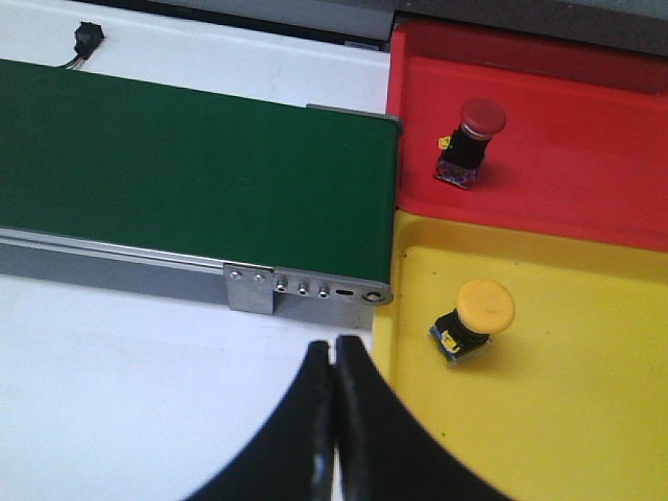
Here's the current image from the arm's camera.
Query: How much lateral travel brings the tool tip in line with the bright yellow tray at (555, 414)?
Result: 15.6 centimetres to the right
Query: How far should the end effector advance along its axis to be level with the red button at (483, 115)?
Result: about 32.5 centimetres
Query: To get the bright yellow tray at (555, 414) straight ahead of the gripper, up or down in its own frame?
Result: down
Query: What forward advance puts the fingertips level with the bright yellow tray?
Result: about 20.5 centimetres
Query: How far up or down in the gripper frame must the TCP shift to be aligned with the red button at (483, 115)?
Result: 1.8 centimetres up
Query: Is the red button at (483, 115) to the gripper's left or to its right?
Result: right
